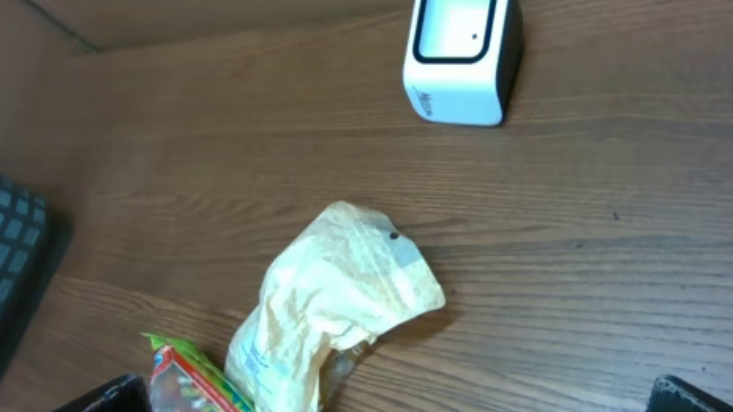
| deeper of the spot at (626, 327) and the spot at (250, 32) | the spot at (250, 32) |
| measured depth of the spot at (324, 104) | 0.59 meters |
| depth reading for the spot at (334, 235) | 0.42 meters |
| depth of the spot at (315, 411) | 0.39 meters |
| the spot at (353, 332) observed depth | 0.40 meters |
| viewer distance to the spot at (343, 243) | 0.42 meters |
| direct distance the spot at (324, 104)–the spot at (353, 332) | 0.29 meters |
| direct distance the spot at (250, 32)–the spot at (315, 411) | 0.53 meters |
